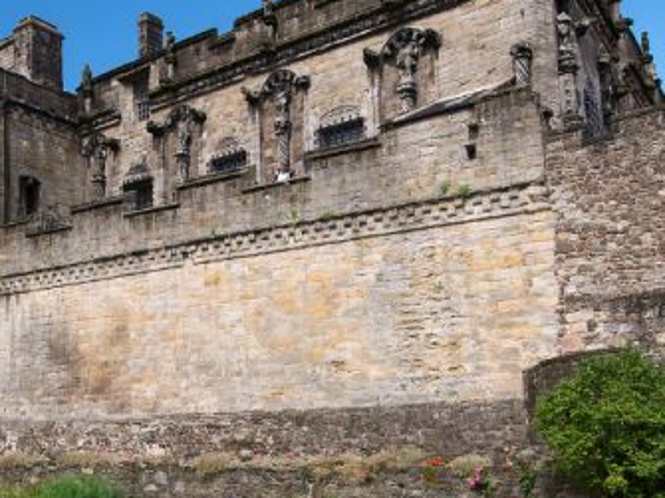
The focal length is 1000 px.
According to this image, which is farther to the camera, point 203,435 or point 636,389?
point 203,435

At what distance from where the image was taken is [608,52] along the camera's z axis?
1080 inches

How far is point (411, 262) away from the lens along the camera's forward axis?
20735mm

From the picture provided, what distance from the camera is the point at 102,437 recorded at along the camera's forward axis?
2397 cm

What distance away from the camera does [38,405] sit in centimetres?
2506

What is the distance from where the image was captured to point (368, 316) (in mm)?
21025

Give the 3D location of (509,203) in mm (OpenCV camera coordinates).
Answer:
(3328, -852, 20093)

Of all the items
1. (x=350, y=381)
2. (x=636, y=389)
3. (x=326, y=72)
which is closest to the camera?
(x=636, y=389)

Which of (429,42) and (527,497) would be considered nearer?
(527,497)

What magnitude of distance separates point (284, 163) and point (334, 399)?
8020mm

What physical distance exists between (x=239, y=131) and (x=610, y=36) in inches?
397

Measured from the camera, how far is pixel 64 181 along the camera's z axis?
2948 centimetres

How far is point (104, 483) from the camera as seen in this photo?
654 inches

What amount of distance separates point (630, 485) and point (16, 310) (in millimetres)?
18253

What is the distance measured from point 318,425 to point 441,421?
2786 millimetres

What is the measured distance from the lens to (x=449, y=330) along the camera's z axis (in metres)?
20.1

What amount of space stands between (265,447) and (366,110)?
9.03 m

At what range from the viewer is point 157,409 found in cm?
2325

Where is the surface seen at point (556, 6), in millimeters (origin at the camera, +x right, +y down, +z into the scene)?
(4867, -5351, 23614)

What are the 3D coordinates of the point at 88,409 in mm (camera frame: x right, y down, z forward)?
(-6141, 4035, 24325)

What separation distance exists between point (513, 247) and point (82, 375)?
11.3 meters

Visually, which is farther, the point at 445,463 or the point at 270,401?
the point at 270,401

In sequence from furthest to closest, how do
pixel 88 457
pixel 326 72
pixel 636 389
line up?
pixel 326 72
pixel 88 457
pixel 636 389
